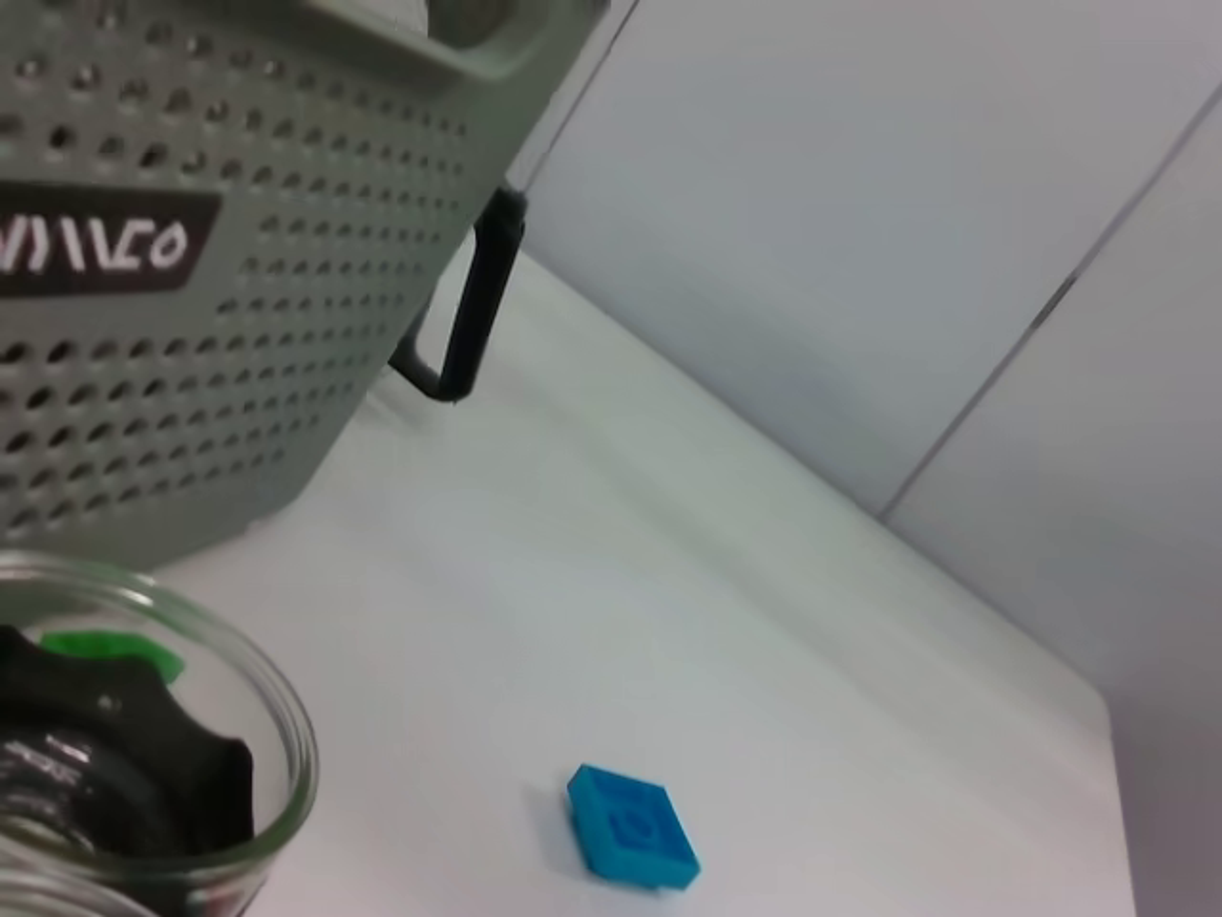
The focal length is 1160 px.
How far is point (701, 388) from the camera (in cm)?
90.9
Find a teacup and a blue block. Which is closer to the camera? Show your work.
Teacup: pixel (115, 767), depth: about 22.8 cm
Blue block: pixel (631, 828), depth: about 32.5 cm
Comparison: 22.8 < 32.5
Closer to the camera: teacup
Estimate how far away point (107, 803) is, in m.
0.226
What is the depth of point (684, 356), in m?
0.924
